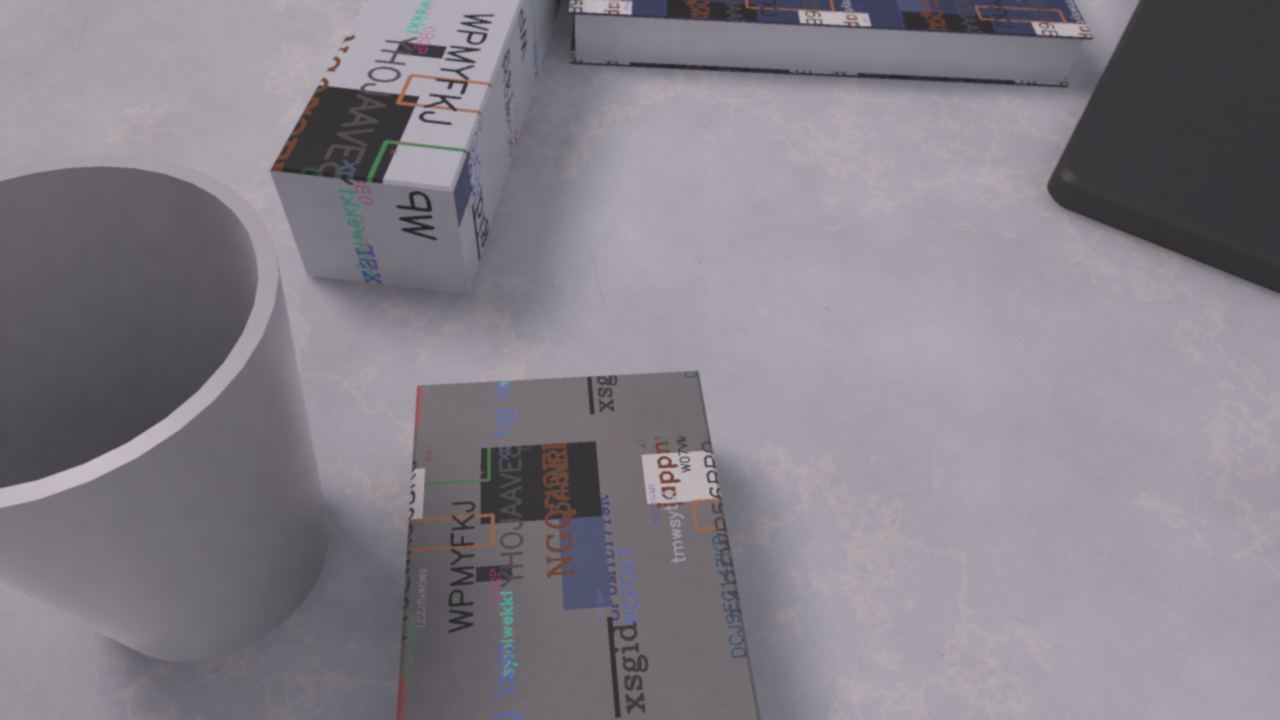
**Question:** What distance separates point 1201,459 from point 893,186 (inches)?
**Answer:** ~4.7in

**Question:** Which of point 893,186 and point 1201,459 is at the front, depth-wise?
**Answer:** Point 1201,459

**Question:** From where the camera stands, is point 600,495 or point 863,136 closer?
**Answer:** Point 600,495

